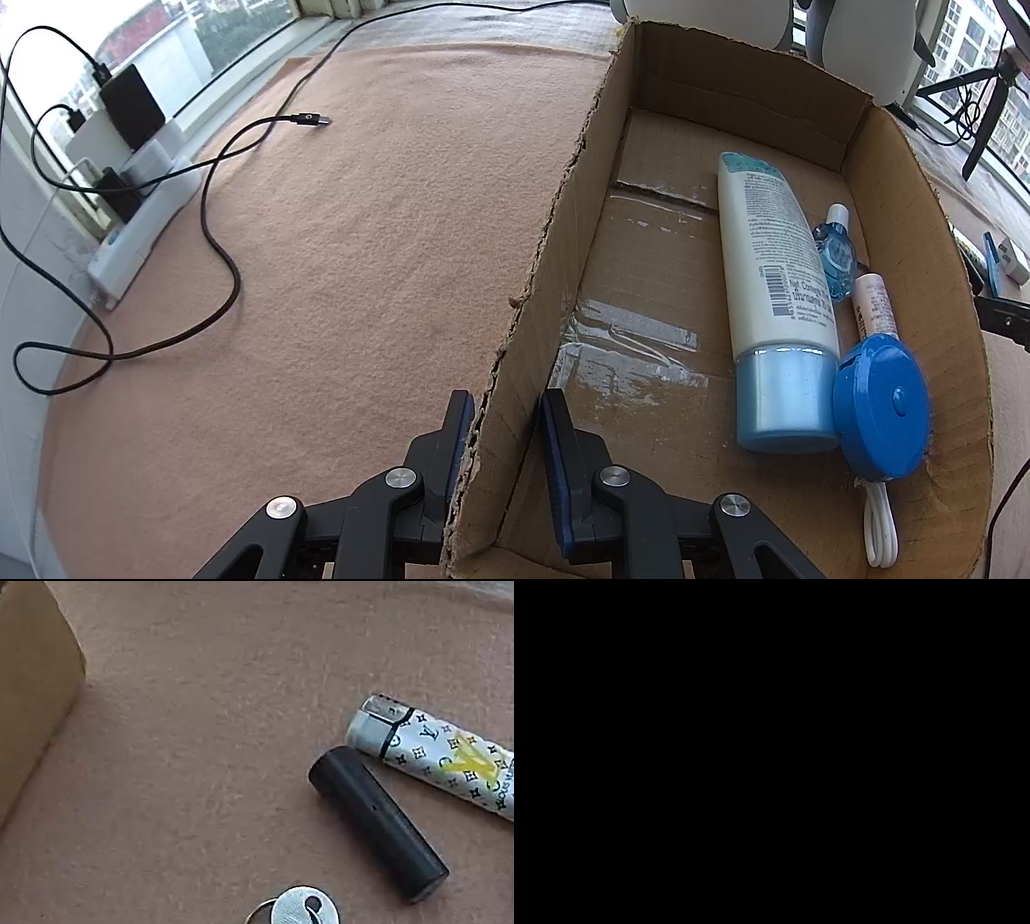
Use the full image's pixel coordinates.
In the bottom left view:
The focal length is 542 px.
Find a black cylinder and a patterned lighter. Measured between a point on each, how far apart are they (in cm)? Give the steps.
Black cylinder: pixel (379, 822), depth ≈ 15.5 cm
Patterned lighter: pixel (464, 764), depth ≈ 16.6 cm
Difference in the image plane ≈ 3.5 cm
Depth difference = 16.6 - 15.5 = 1.1 cm
Straight-line distance = √(difference in the image plane² + depth difference²) = √(3.5² + 1.1²) = 3.7 cm
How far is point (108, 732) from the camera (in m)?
0.198
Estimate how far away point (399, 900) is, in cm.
15.9
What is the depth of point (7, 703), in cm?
16.2
